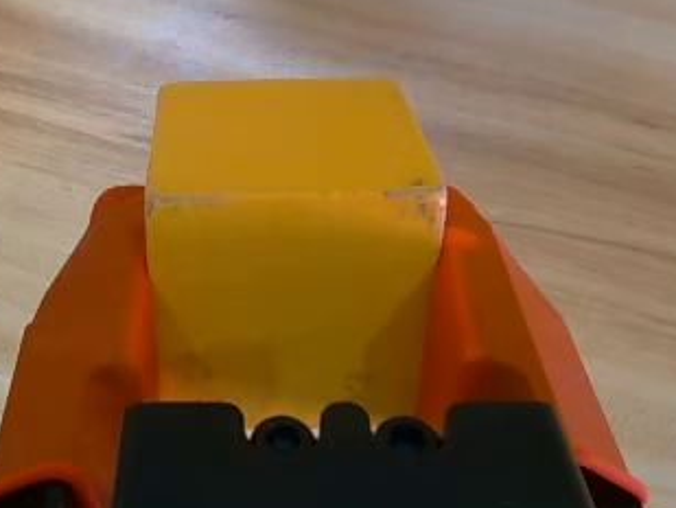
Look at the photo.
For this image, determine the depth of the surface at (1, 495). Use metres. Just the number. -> 0.089
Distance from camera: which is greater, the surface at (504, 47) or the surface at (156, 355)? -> surface at (504, 47)
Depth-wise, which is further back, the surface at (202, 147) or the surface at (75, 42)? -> surface at (75, 42)
